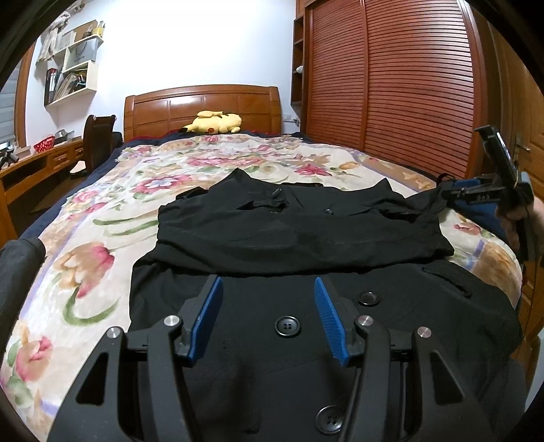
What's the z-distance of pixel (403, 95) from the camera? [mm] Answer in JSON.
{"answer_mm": 708}
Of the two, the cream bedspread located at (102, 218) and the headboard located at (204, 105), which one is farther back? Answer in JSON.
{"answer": "headboard"}
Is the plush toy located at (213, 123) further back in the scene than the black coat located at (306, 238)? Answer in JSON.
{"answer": true}
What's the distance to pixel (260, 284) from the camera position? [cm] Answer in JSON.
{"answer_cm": 23.1}
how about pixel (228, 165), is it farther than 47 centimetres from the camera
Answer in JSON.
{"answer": true}
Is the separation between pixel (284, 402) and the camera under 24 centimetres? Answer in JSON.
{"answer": true}
